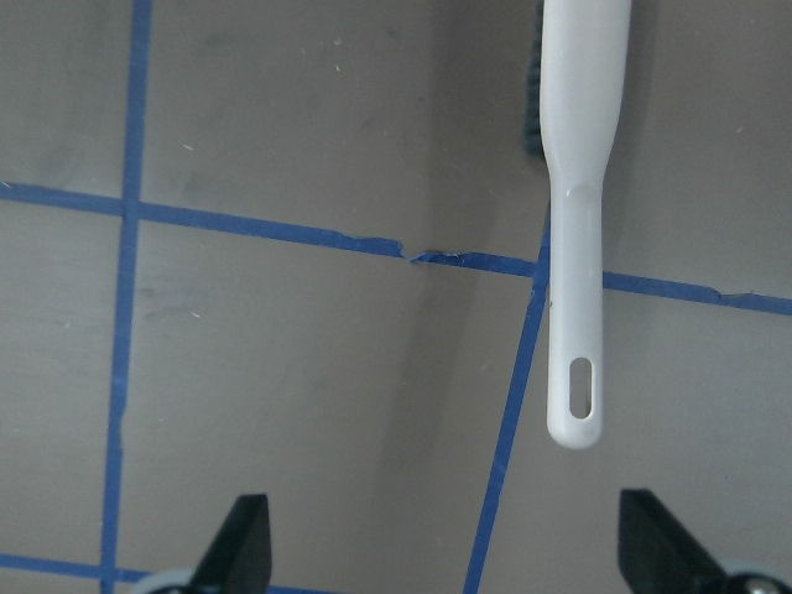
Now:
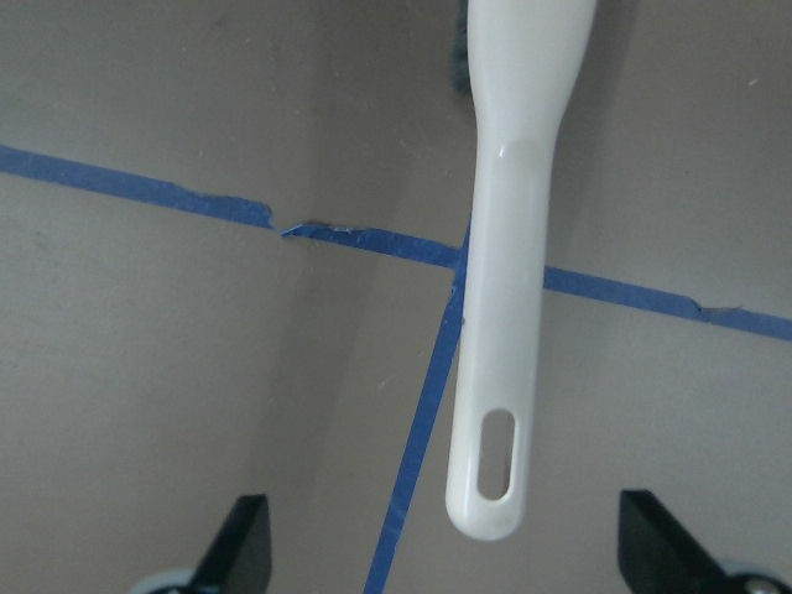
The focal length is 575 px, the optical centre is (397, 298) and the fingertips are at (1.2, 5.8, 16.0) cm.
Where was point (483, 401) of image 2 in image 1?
[569, 353]
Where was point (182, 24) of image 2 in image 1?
[343, 126]
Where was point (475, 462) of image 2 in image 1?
[567, 394]
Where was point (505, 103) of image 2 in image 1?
[568, 162]
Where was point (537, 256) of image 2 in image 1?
[597, 259]
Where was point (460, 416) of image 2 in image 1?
[554, 365]
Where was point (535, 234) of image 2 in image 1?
[594, 245]
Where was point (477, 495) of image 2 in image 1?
[570, 415]
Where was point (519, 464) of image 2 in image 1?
[596, 394]
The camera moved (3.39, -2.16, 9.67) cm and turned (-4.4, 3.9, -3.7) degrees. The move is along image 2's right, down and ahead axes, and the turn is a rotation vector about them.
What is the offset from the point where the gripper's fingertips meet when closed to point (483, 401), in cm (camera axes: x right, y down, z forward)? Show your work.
Match in image 1: (569, 353)
Lens distortion: small
Corrected for the turn = (569, 353) rotated by (4.4, -3.9, 3.7) degrees = (524, 318)
Parallax in y = 318 - 401 = -83 px
Pixels from centre = 318 - 298 = 20 px
Depth = (focal length · move down - pixels from centre · move ahead) / parallax = (575 · (-2.16) - 20 · 9.67) / (-83) = (-1242 - 193.4) / (-83) = -1435.4 / (-83) = 17.3 cm
Right of the camera = (x - centre x) · depth / focal length = (483 - 397) · 17.3 / 575 = 2.6 cm
Down from the camera = (y - centre y) · depth / focal length = (401 - 298) · 17.3 / 575 = 3.1 cm
From the fingertips = (right, down, depth) - fingertips = (2.6, 3.1, 17.3) - (1.2, 5.8, 16.0) = (1.4, -2.7, 1.3) cm
Between the fingers? no
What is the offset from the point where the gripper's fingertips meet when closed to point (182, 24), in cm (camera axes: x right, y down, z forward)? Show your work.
Match in image 1: (343, 126)
Lens distortion: small
Corrected for the turn = (343, 126) rotated by (4.4, -3.9, 3.7) degrees = (314, 70)
Parallax in x = 314 - 182 = 132 px
Pixels from centre = 314 - 397 = -83 px
Depth = (focal length · move right - pixels from centre · move ahead) / parallax = (575 · 3.39 - (-83) · 9.67) / 132 = (1949.25 - (-802.61)) / 132 = 2751.86 / 132 = 20.8 cm
Right of the camera = (x - centre x) · depth / focal length = (182 - 397) · 20.8 / 575 = -7.8 cm
Down from the camera = (y - centre y) · depth / focal length = (24 - 298) · 20.8 / 575 = -9.9 cm
From the fingertips = (right, down, depth) - fingertips = (-7.8, -9.9, 20.8) - (1.2, 5.8, 16.0) = (-9.0, -15.7, 4.8) cm
Between the fingers? no
